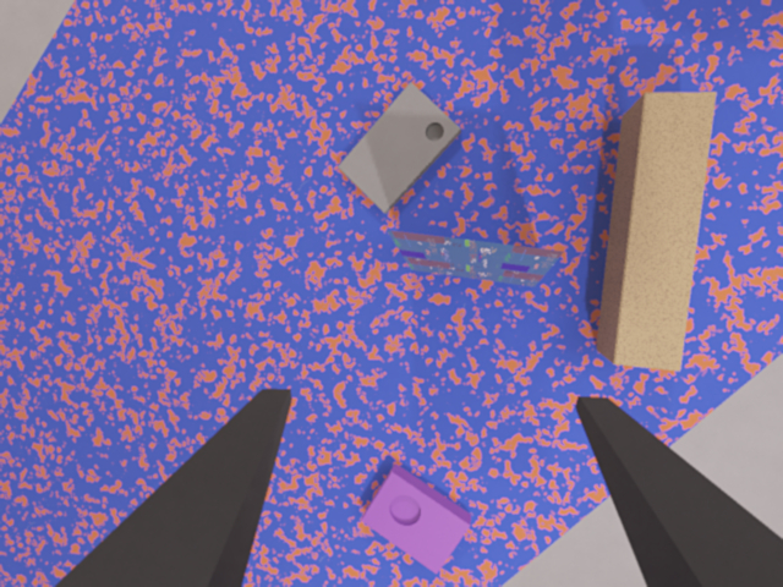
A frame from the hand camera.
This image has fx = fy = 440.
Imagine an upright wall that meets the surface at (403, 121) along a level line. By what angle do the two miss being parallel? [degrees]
90°
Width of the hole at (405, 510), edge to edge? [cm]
2 centimetres
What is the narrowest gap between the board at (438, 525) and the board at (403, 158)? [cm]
18 centimetres
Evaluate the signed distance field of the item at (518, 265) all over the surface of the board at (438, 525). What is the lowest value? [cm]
14 centimetres
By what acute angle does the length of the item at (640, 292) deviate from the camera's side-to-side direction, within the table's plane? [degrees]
86°
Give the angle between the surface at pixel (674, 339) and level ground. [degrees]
0°
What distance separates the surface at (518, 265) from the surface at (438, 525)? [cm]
19 centimetres
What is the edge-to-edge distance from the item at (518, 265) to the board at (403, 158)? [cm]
3 centimetres
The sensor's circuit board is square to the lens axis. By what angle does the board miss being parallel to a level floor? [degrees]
13°
